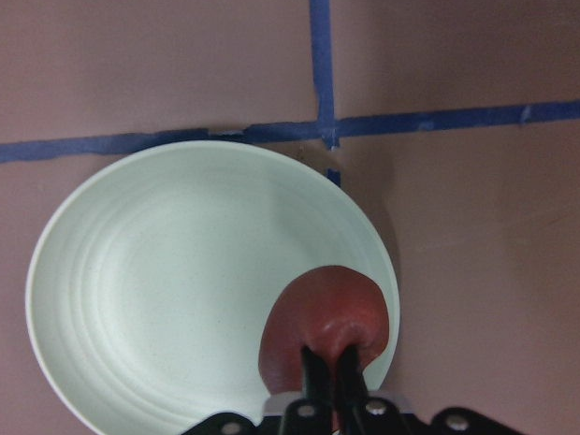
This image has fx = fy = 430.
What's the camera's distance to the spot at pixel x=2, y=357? About 26.9cm from the camera.
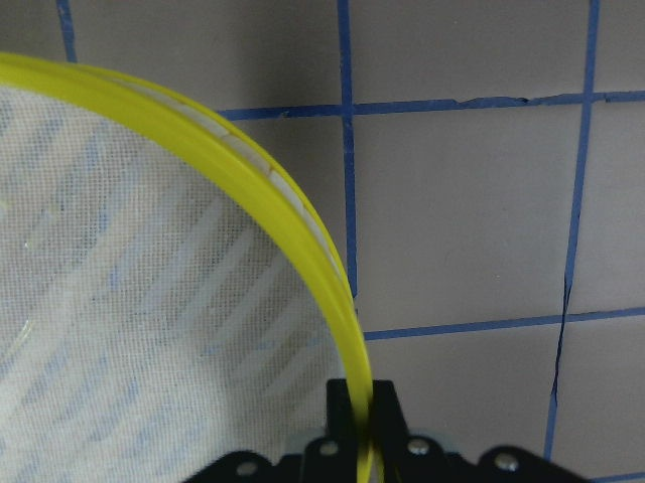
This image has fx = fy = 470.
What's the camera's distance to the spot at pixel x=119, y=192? About 16.1cm from the camera.
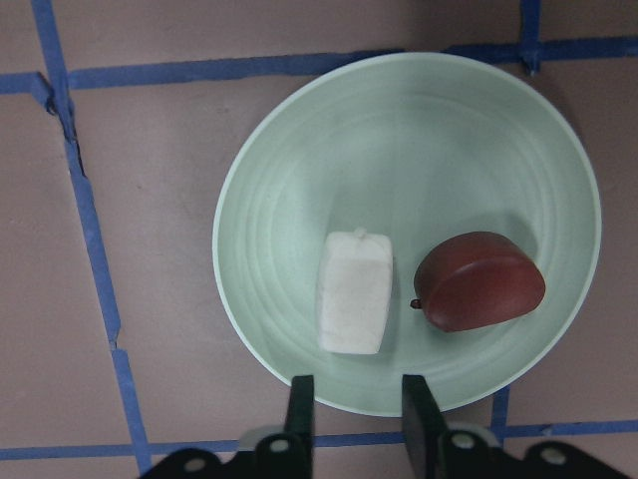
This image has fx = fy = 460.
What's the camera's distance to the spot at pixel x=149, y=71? About 23.4cm from the camera.
